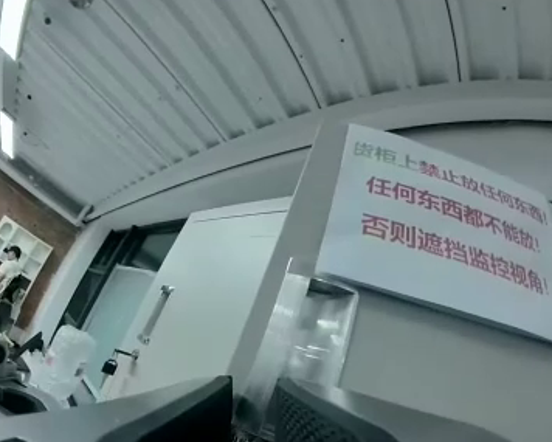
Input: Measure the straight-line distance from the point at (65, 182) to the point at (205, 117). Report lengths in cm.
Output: ~330.3 cm.
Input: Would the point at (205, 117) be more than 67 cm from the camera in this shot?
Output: Yes.
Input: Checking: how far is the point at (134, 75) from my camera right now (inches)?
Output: ~55.0 in.
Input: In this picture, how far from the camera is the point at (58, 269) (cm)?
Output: ~317.0 cm.
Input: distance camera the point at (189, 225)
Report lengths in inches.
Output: ~18.5 in.
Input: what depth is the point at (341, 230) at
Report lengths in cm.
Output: ~14.7 cm.
